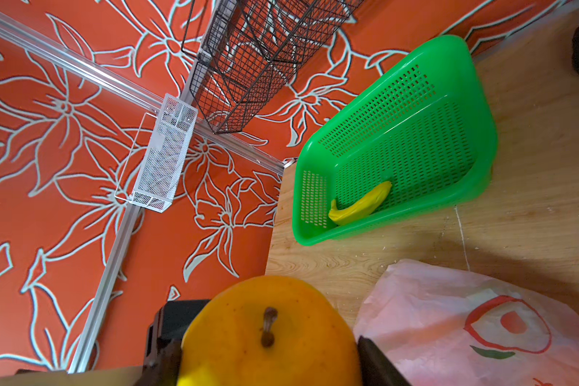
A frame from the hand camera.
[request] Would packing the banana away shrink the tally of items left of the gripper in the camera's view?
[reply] No.
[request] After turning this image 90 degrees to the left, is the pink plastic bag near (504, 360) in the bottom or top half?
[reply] Top.
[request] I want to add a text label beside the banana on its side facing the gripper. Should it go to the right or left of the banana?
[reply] Left.
